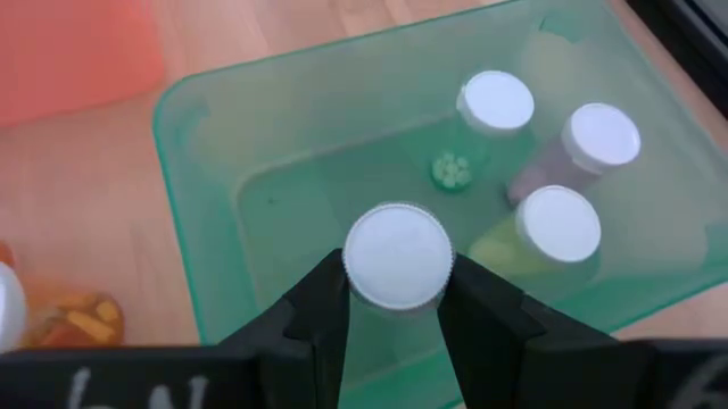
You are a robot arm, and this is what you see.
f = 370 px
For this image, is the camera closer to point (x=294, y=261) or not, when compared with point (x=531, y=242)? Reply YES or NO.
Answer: NO.
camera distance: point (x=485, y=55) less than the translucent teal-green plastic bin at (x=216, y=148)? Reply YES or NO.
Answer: NO.
